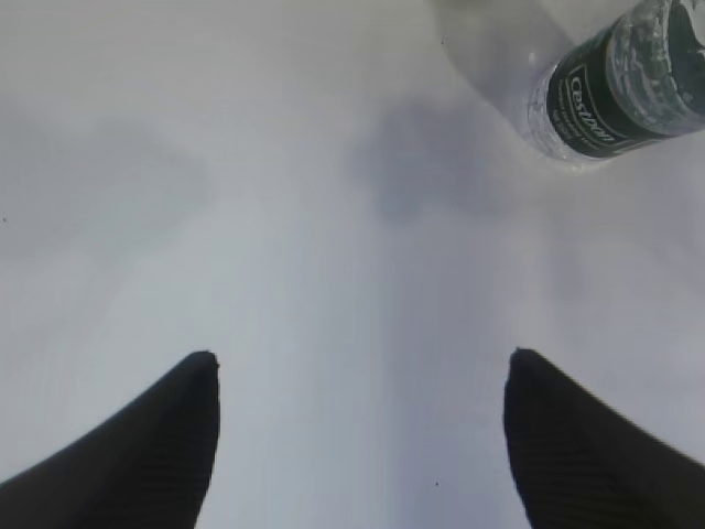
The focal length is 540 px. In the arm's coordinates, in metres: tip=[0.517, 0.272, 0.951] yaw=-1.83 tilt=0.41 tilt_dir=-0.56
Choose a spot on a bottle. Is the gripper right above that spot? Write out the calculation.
Bottle: pixel (625, 93)
Spot straight below the gripper: (319, 314)
Offset right in the picture ~ 0.116 m
Offset up in the picture ~ 0.096 m
Picture right, in the arm's axes = (cos(yaw), sin(yaw)) = (cos(-1.83), sin(-1.83)) = (-0.256, -0.967)
Picture up, in the arm's axes = (-sin(yaw), cos(yaw)) = (0.967, -0.256)
Move = offset right * picture right + offset up * picture up = 0.116 * (-0.256, -0.967) + 0.096 * (0.967, -0.256) = (0.063, -0.137) m
Target = tip + move = (0.517, 0.272) + (0.063, -0.137) = (0.580, 0.135) m
Distance to move = sqrt(0.063**2 + (-0.137)**2) = 0.151 m
Lined up (within 0.02 m)? 0.151 >= 0.02, so no
